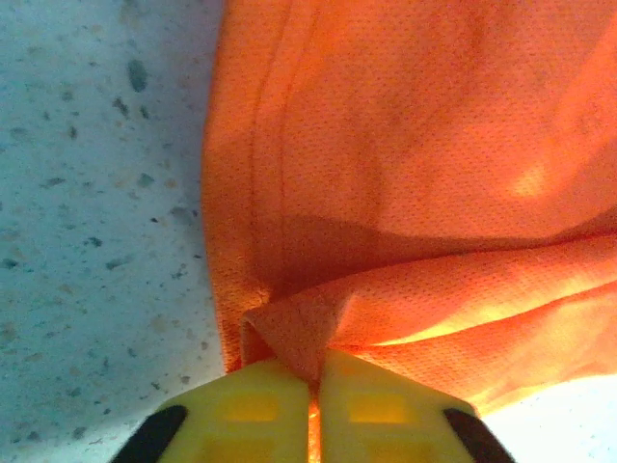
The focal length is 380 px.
| pixel (x=306, y=304) depth | 9 cm |
| depth to pixel (x=505, y=38) | 10 cm |
| sensor-to-pixel (x=165, y=101) distance | 7 cm |
| camera-to-pixel (x=486, y=177) distance | 11 cm |
| pixel (x=254, y=233) z distance from camera | 9 cm |
| camera range to pixel (x=386, y=312) | 10 cm |
| range to pixel (x=238, y=65) | 7 cm |
